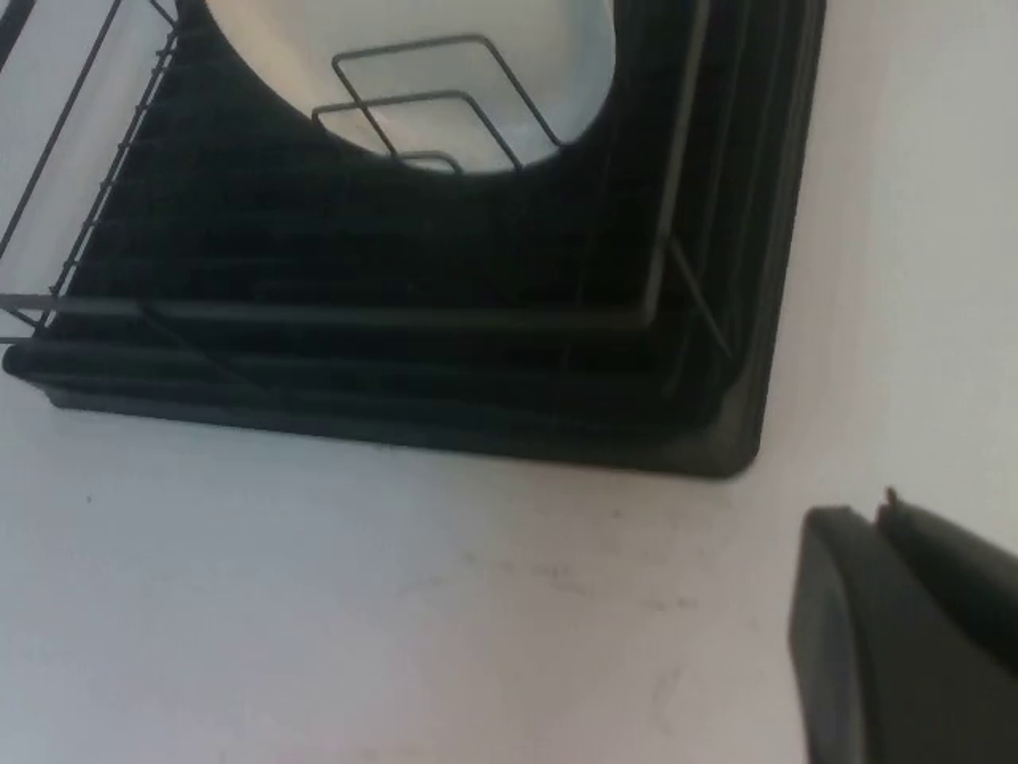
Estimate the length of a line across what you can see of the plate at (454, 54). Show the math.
True size ≈ 16.5 cm
Edges: (271, 86), (610, 86)
Size in the image = 610 - 271 = 339 px
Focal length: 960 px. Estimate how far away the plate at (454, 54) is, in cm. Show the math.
Distance from the camera = focal length * true size / size in the image = 960 * 16.5 / 339 = 46.7 cm
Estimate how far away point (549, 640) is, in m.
0.398
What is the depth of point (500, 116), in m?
0.459
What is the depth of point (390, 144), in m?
0.481
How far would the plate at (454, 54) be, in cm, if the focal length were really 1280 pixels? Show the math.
Distance from the camera = focal length * true size / size in the image = 1280 * 16.5 / 339 = 62.3 cm
